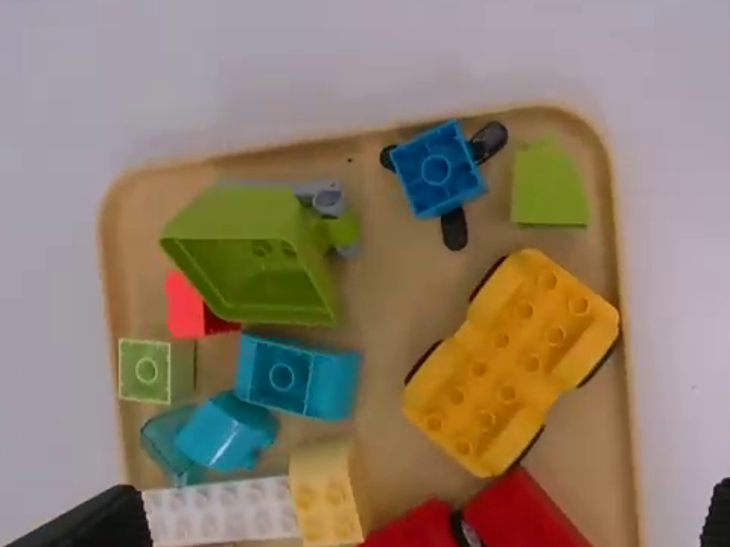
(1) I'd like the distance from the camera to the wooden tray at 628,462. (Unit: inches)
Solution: ~10.6 in
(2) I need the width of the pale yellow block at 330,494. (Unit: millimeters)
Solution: ~34 mm
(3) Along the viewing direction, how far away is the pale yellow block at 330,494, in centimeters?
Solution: ~28.2 cm
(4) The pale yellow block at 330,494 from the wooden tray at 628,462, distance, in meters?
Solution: ~0.139 m
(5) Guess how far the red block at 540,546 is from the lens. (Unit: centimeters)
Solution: ~26.0 cm
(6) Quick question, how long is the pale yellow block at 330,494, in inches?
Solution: ~2.0 in
